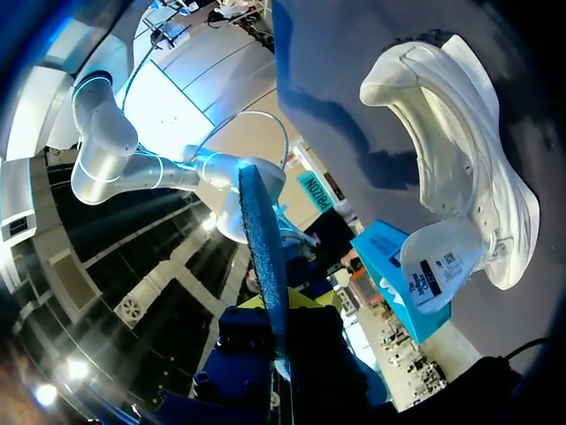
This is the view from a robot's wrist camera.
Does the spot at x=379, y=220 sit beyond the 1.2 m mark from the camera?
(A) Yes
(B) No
B
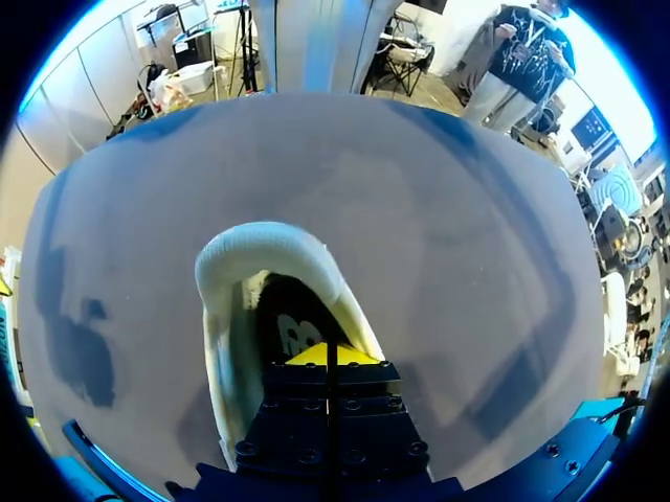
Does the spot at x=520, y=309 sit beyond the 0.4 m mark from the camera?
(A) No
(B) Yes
A
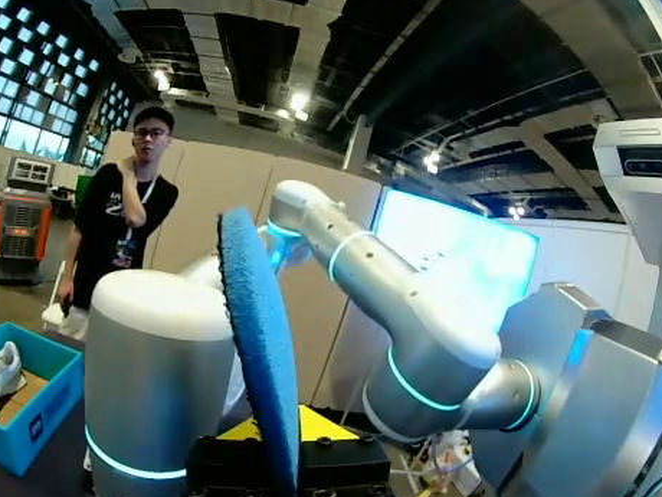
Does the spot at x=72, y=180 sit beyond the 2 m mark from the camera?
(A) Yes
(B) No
A
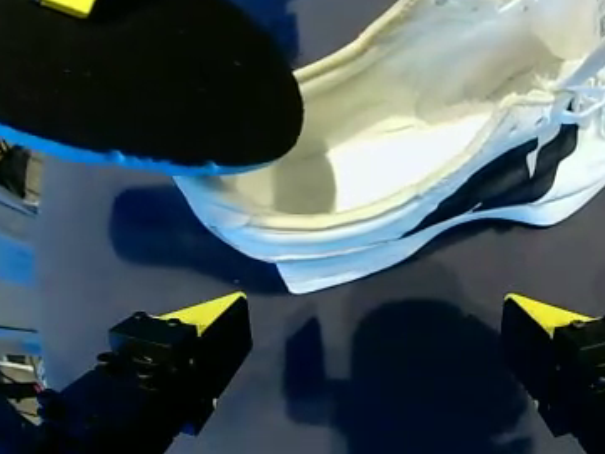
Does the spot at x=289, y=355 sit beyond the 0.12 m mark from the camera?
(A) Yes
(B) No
A
